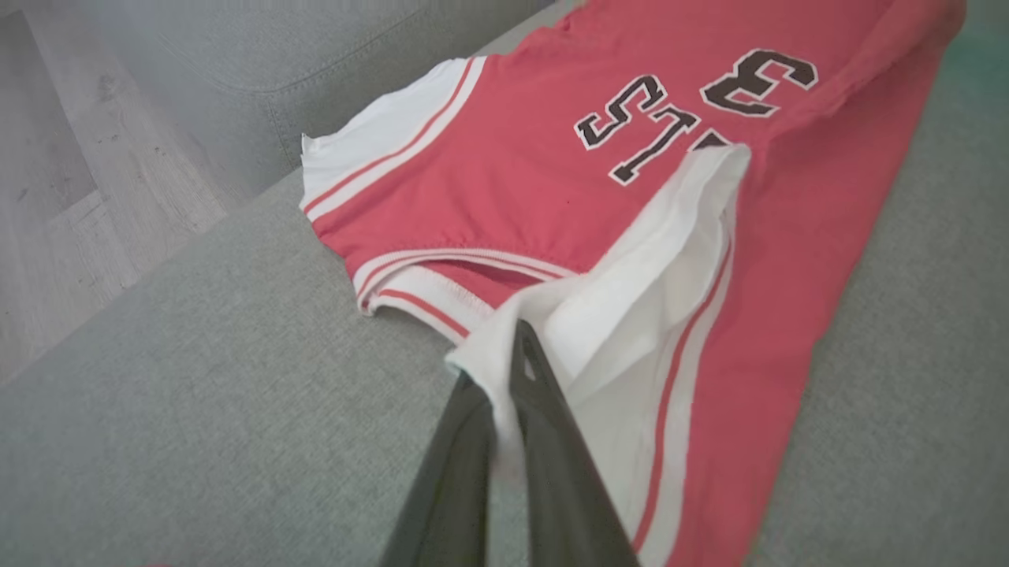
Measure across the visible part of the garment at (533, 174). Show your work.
Physical size ≈ 29.9 cm
Edges: (368, 108), (839, 297)
Size in pixels = √((839 - 368)² + (297 - 108)²) = 508 px
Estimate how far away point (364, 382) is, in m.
0.17
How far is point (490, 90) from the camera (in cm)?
24.1
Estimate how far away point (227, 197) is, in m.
0.73
